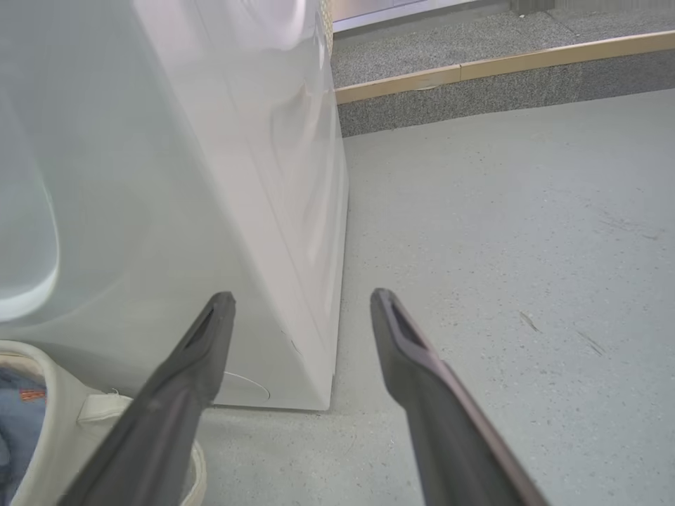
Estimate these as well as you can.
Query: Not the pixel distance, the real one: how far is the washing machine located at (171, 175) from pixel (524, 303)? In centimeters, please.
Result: roughly 47.7 centimeters
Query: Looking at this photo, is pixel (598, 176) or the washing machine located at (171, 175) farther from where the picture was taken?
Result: pixel (598, 176)
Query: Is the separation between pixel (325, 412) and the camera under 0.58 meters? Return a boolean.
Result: true
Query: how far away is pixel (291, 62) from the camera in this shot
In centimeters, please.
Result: roughly 31.0 centimeters
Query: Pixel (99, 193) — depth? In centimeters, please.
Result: roughly 16.1 centimeters
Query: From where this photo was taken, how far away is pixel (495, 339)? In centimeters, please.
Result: roughly 45.7 centimeters
